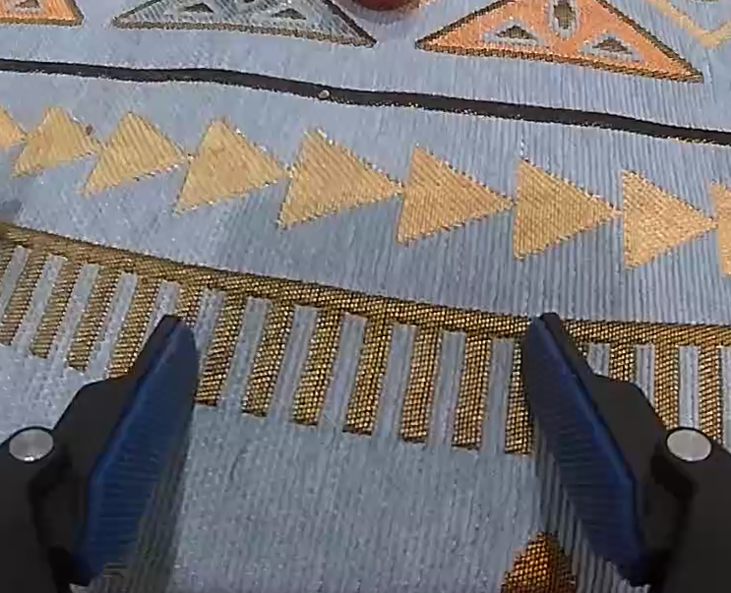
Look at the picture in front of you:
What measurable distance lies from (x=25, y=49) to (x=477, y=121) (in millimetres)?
149

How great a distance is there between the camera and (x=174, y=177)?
145 millimetres

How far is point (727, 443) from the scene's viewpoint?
0.369 ft

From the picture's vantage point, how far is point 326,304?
0.428 feet

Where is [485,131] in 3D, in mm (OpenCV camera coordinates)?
(31, -42, 149)

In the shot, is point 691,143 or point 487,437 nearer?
point 487,437

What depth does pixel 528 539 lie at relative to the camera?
0.109m

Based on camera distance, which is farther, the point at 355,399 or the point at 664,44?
the point at 664,44

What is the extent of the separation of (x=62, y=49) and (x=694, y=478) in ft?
0.658

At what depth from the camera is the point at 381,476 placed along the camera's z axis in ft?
0.378

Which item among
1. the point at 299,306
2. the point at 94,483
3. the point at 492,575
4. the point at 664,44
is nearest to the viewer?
the point at 94,483

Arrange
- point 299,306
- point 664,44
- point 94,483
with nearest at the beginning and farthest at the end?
1. point 94,483
2. point 299,306
3. point 664,44

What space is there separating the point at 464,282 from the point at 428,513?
0.165ft

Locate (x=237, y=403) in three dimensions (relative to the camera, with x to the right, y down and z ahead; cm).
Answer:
(-2.6, 2.2, 12.2)

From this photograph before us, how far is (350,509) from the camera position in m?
0.112

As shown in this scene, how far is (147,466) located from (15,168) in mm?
105

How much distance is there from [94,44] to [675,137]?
17.7cm

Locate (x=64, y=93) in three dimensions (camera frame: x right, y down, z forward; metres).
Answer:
(-0.091, -0.057, 0.159)

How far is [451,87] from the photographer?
0.156m

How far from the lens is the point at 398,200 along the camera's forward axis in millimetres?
141

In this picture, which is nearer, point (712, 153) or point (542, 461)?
point (542, 461)

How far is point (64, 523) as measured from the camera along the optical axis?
0.068m
